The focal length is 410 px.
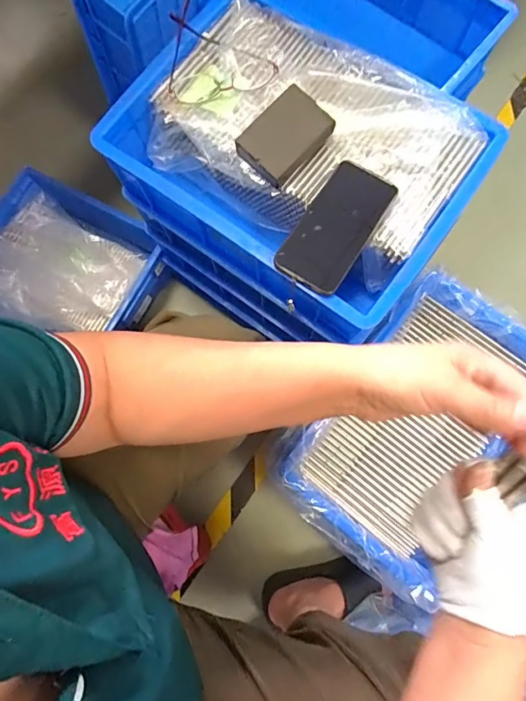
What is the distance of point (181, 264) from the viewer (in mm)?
767

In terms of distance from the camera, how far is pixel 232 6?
53.2cm

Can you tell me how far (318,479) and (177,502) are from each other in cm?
30.0

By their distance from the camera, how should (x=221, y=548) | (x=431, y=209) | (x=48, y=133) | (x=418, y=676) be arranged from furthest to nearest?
(x=48, y=133) > (x=221, y=548) > (x=431, y=209) > (x=418, y=676)

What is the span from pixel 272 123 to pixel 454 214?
0.234 metres

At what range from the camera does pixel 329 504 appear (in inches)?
23.18

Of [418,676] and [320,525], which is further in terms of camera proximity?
[320,525]

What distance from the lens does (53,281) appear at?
0.739m

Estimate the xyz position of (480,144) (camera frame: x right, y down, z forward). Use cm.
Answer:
(25.3, -23.9, 48.1)

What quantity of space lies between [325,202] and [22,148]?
0.997m

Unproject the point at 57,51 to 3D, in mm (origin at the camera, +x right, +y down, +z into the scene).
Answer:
(-524, -764, 1056)

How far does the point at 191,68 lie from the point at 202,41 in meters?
0.039

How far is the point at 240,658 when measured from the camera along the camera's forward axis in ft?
1.357

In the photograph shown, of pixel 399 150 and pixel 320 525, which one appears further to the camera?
pixel 320 525

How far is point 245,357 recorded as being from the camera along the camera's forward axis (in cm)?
30.6

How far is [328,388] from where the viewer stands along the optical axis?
0.956ft

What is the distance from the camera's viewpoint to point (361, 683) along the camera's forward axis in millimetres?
373

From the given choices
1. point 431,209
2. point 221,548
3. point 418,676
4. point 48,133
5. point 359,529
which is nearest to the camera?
point 418,676

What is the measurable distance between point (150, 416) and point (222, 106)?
1.332 feet

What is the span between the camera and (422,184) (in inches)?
18.96

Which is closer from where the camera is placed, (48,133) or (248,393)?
(248,393)

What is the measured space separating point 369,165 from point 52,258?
580 mm

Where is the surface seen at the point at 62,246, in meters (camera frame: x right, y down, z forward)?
(-0.372, -0.193, 0.767)
